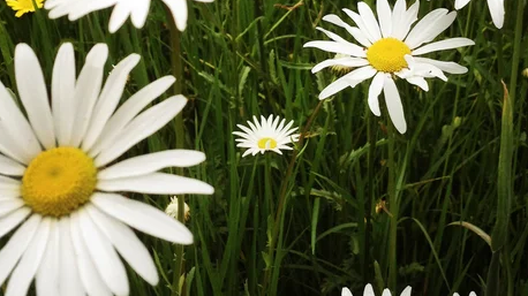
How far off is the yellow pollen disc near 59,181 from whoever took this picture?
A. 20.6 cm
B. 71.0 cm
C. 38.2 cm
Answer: A. 20.6 cm
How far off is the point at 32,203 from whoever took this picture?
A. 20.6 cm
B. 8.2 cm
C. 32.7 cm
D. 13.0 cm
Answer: A. 20.6 cm
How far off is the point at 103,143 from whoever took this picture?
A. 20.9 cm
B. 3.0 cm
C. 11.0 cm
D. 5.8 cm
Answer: A. 20.9 cm
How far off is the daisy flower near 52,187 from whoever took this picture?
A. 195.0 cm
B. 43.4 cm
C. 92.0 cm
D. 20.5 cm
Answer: D. 20.5 cm
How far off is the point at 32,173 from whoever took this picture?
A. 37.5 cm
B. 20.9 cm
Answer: B. 20.9 cm
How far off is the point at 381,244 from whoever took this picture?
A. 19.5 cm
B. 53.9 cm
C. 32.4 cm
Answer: C. 32.4 cm
